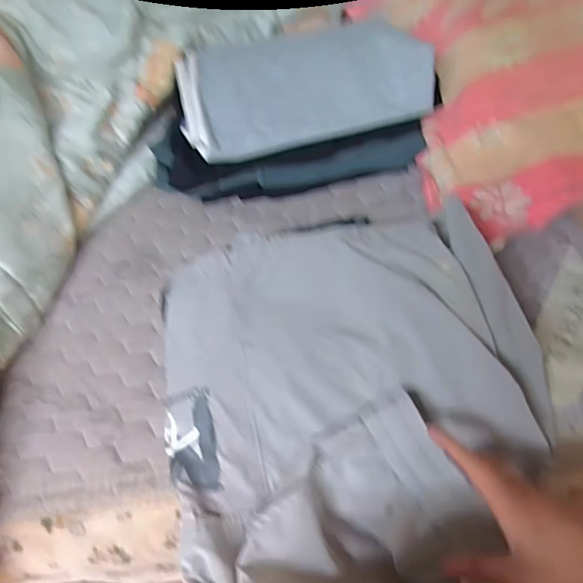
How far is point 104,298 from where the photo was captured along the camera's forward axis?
573 mm

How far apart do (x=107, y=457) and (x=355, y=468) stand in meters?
0.233

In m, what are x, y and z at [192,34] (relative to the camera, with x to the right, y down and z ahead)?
(-0.136, -0.352, 0.680)

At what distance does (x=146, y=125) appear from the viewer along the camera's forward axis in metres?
0.647

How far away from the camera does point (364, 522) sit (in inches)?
16.72

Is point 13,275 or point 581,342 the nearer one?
point 581,342

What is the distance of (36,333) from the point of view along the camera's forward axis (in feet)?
1.800

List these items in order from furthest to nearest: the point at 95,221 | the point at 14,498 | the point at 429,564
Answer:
the point at 95,221 > the point at 14,498 > the point at 429,564

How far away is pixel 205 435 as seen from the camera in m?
0.434

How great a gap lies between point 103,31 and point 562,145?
0.589m

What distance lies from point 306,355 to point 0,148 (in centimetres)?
41.6

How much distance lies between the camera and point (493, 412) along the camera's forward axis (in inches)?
17.11

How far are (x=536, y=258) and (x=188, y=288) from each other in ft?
1.260

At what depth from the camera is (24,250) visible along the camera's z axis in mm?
550

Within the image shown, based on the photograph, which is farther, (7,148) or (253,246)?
(7,148)

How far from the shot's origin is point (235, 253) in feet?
1.623

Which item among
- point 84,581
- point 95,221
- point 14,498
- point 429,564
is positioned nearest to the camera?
point 429,564

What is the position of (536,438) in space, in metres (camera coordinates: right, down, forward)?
(0.208, 0.125, 0.422)

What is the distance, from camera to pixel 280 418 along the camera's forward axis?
0.440m

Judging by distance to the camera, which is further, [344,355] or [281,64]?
[281,64]

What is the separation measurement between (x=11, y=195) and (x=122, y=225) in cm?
12.9

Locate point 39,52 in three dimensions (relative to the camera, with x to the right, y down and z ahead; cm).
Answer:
(-32.8, -31.1, 64.6)

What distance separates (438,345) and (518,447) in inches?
4.32
